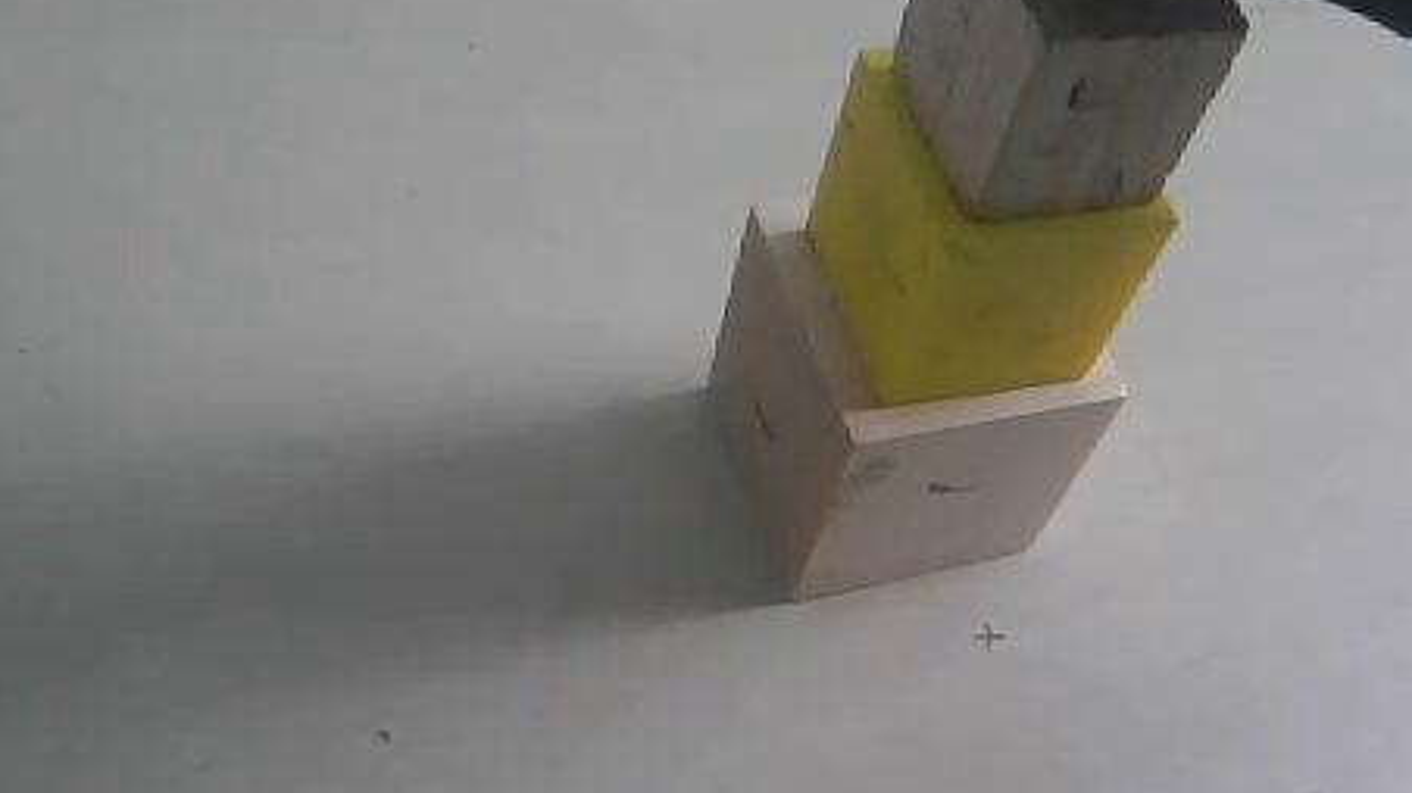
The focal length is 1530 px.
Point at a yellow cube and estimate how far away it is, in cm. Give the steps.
Position in the image: (963, 307)
Edge pixels: (820, 192), (1107, 345)
Apparent size = sqrt((1107 - 820)^2 + (345 - 192)^2) = 325 px
Actual size: about 8.1 cm
Distance = focal length * actual size / apparent size = 1530 * 8.1 / 325 = 38.1 cm
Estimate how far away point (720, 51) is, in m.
0.550
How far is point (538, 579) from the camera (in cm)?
42.0
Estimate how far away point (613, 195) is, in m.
0.502
